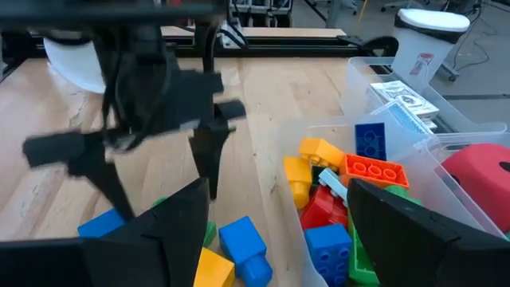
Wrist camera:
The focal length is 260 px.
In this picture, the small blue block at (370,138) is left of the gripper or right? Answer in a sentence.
Measured against the claw, the small blue block at (370,138) lies right.
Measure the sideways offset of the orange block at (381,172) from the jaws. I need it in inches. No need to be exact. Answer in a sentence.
With respect to the gripper tips, the lateral displacement of the orange block at (381,172) is 5 inches right.
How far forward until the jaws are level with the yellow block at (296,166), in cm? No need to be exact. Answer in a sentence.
Counting only the direction the gripper points, the yellow block at (296,166) is ahead of the jaw tips by 17 centimetres.
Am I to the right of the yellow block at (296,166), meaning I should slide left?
No
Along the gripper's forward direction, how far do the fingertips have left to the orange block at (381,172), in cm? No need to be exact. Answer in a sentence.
Looking down the gripper's axis, the fingertips are behind the orange block at (381,172) by 15 centimetres.
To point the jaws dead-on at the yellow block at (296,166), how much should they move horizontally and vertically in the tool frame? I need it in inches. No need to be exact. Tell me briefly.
The gripper should go 1 inch right and 3 inches down.
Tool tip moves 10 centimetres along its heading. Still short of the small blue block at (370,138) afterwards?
Yes
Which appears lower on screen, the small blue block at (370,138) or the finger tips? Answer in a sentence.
In the image, the finger tips appear lower than the small blue block at (370,138).
